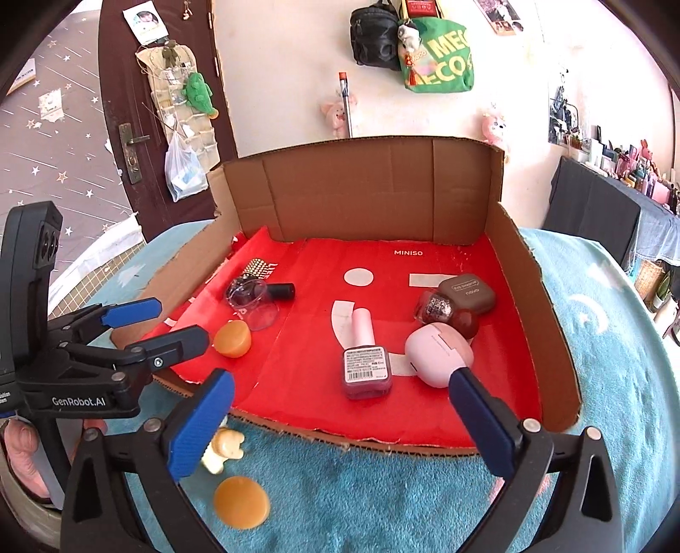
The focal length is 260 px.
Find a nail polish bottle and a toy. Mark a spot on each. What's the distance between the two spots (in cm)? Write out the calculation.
Nail polish bottle: pixel (366, 377), depth: about 16.7 cm
Toy: pixel (196, 92), depth: about 75.3 cm
Offset in the image plane: about 115.0 cm
Depth offset = 75.3 - 16.7 = 58.6 cm
Straight-line distance = sqrt(offset in the image plane^2 + depth offset^2) = sqrt(115.0^2 + 58.6^2) = 129.1 cm
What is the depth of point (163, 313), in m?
0.24
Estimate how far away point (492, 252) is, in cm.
25.0
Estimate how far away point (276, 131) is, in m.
1.18
